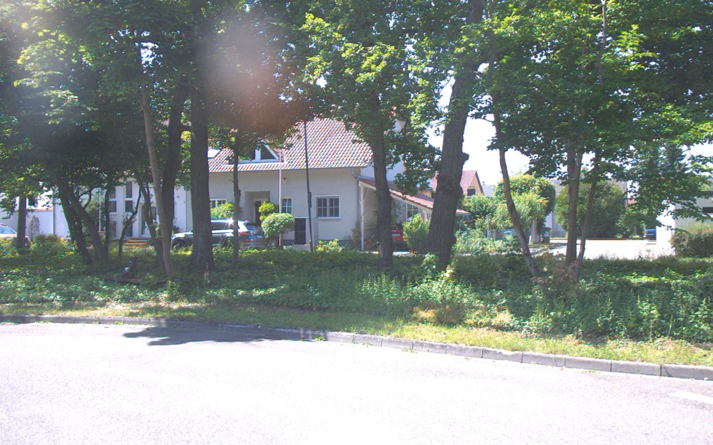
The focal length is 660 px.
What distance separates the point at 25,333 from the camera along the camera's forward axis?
1044cm

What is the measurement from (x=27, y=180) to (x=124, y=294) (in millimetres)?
10157

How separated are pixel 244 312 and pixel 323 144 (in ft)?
85.3

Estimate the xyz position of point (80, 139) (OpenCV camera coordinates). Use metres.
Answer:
(-7.58, -2.18, 18.43)

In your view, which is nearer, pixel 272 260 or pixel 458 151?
pixel 458 151

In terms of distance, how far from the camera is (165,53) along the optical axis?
491 inches

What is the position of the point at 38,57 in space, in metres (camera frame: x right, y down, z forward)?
(-6.06, -3.00, 12.80)

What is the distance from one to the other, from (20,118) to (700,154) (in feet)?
48.0

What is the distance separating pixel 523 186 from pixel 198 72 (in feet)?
117

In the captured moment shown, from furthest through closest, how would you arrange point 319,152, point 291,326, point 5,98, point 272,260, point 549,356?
point 319,152 > point 272,260 > point 5,98 > point 291,326 > point 549,356

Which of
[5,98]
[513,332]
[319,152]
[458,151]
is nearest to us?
[513,332]

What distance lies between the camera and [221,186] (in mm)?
38110

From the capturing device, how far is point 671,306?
8259 millimetres

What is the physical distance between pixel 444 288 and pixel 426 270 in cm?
206

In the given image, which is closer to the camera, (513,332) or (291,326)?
(513,332)

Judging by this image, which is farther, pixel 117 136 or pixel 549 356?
pixel 117 136

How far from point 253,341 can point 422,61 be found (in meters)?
4.77

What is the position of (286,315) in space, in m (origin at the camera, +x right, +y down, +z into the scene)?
(-1.21, 1.54, 11.46)

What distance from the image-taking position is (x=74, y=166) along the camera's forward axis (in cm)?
1846

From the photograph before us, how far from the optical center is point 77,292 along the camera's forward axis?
13859 millimetres

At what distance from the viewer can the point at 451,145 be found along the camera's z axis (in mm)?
15448

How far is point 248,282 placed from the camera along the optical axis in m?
14.7

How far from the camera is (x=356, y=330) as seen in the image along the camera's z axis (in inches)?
374
